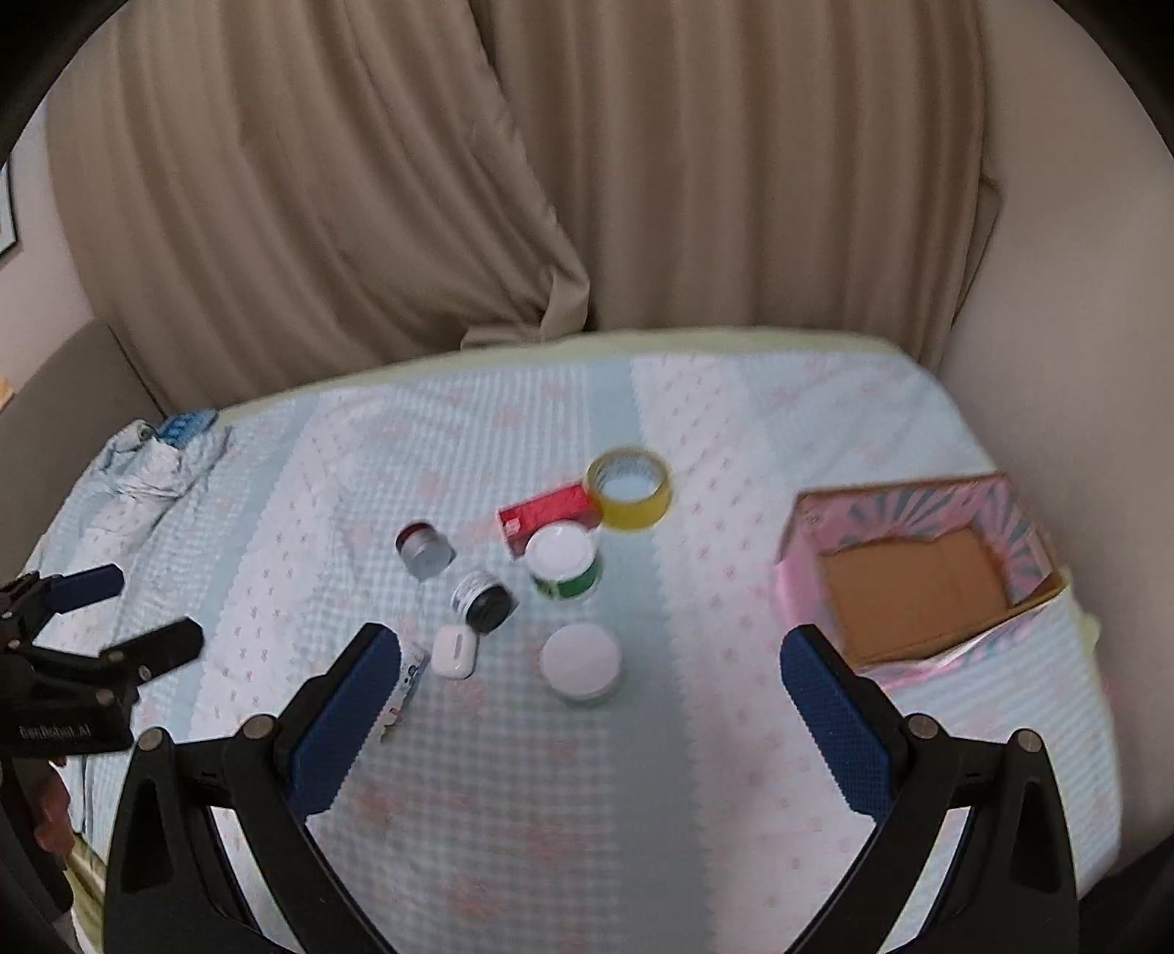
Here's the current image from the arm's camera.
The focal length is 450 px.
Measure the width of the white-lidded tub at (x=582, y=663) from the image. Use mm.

approx. 74 millimetres

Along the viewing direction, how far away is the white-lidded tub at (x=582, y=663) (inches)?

approx. 14.8 inches

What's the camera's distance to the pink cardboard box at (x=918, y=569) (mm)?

approx. 405 millimetres

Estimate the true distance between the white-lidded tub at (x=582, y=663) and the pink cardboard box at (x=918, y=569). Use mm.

approx. 386 millimetres

